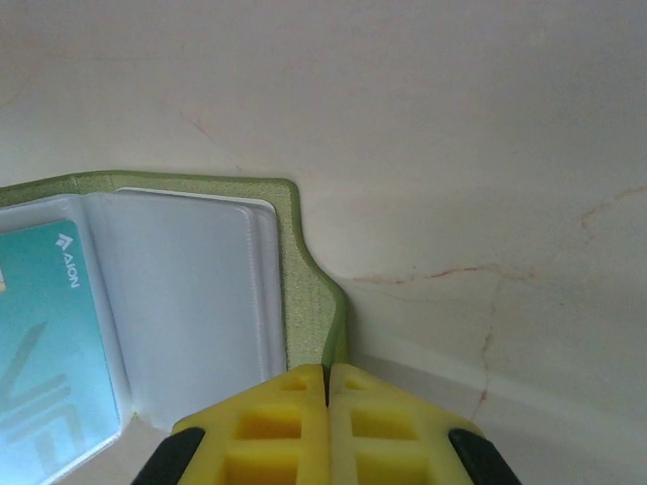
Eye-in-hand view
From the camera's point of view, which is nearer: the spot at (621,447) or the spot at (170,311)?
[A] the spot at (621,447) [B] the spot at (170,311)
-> [A] the spot at (621,447)
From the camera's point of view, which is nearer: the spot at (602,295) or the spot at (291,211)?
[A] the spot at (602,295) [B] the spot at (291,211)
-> [A] the spot at (602,295)
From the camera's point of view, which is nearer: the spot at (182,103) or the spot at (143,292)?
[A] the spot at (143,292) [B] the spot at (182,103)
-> [B] the spot at (182,103)
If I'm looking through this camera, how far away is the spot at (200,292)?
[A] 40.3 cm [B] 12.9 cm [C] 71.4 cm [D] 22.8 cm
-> [B] 12.9 cm
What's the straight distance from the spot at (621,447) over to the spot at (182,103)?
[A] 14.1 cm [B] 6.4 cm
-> [A] 14.1 cm
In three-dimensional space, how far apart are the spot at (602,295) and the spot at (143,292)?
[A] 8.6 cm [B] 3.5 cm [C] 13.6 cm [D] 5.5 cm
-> [C] 13.6 cm
